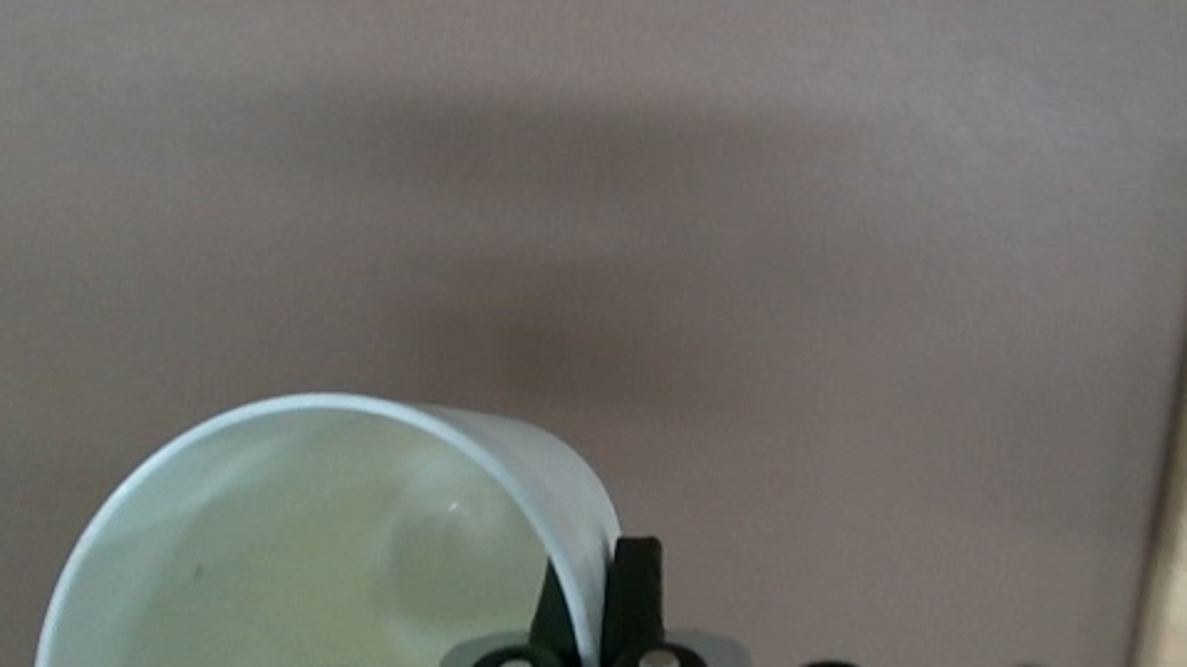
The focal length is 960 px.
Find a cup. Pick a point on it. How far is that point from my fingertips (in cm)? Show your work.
Where the fingertips would meet: at (607, 588), depth: about 16.4 cm
Cup: at (308, 534), depth: about 18.0 cm
Ahead = object depth - fingertip depth = 18.0 - 16.4 = 1.6 cm
Right of the fingertips: about -5.8 cm
Down from the fingertips: about -0.4 cm
Total distance = sqrt(ahead^2 + right^2 + down^2) = sqrt(1.6^2 + (-5.8)^2 + (-0.4)^2) = 6.0 cm
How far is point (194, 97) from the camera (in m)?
0.36
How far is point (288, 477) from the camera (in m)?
0.17
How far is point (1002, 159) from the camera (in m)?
0.33
